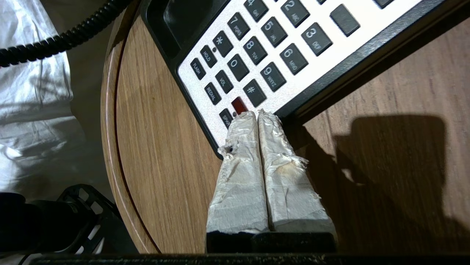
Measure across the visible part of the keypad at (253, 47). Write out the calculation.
Actual size ≈ 1.5 cm
Edge pixels: (248, 40), (261, 60)
Size in the image = sqrt((261 - 248)^2 + (60 - 40)^2) = 24 px
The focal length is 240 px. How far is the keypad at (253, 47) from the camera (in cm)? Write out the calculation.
Distance from the camera = focal length * actual size / size in the image = 240 * 1.5 / 24 = 15.0 cm
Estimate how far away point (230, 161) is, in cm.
8.8
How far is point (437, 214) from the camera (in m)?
0.14
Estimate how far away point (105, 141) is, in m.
0.27
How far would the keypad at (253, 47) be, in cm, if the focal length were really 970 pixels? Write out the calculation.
Distance from the camera = focal length * actual size / size in the image = 970 * 1.5 / 24 = 60.6 cm
